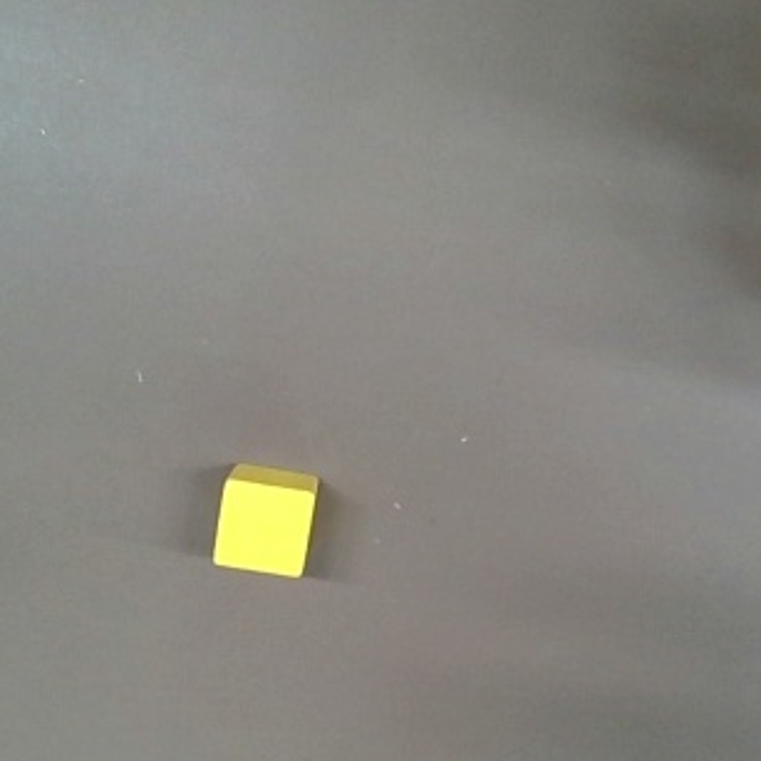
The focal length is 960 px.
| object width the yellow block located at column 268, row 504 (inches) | 1.9 |
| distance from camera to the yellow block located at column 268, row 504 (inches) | 20.7 |
